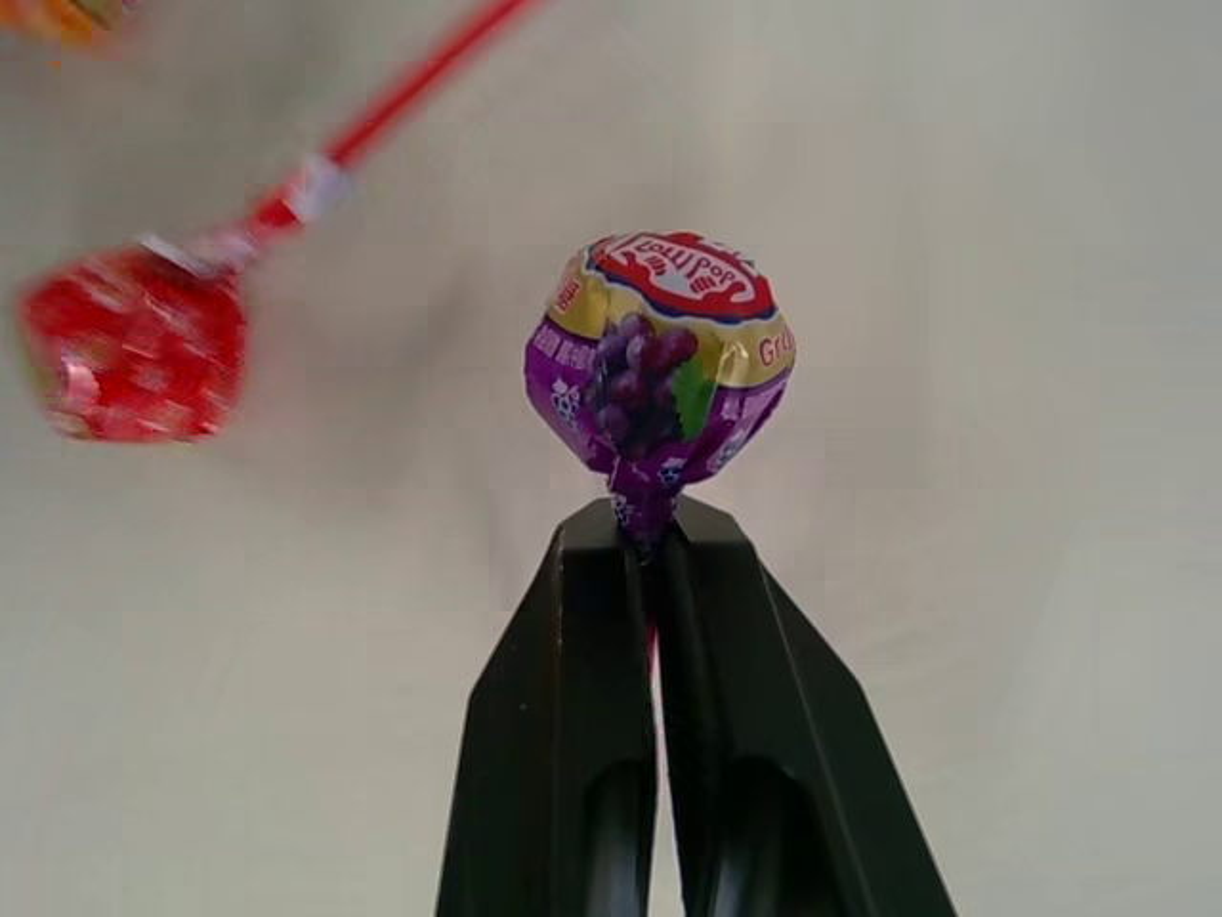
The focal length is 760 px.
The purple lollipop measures 29 mm across.
